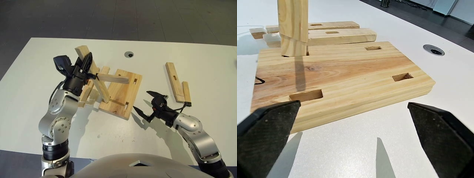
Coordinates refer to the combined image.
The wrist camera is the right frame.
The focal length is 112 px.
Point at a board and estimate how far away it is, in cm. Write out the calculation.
Location: (344, 74)
Edges: (252, 92), (434, 81)
Size in pixels = √((434 − 252)² + (92 − 81)²) = 182 px
Actual size ≈ 24.1 cm
Distance = focal length × actual size / size in pixels = 112 × 24.1 / 182 = 14.8 cm
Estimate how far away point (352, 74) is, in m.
0.159
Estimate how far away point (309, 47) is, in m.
0.195
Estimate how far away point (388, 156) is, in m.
0.119
